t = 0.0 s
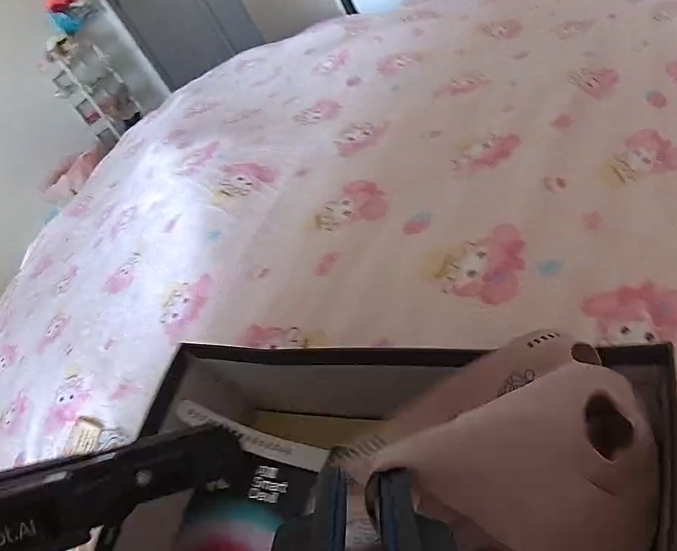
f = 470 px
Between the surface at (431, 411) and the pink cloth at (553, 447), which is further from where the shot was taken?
the surface at (431, 411)
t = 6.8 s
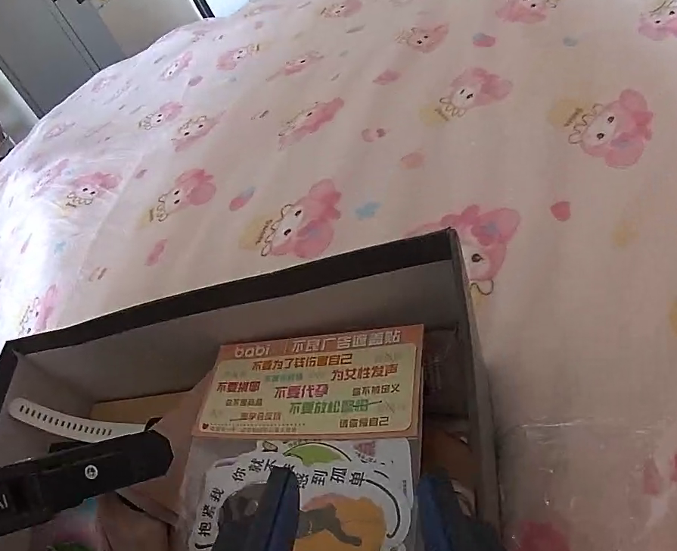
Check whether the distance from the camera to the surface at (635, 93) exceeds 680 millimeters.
no
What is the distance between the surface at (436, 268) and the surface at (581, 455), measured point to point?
107 millimeters
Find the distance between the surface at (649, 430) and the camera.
168 millimeters
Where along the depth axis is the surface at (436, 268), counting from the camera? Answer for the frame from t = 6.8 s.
189 millimeters
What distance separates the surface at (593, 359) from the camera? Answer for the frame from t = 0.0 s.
164 millimeters
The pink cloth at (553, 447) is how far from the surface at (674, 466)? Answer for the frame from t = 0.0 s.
59 millimeters
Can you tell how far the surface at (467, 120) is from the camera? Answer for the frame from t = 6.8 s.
378 millimeters
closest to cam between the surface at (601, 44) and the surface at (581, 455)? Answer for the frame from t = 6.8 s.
the surface at (581, 455)
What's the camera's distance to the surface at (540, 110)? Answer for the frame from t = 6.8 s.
346 millimeters
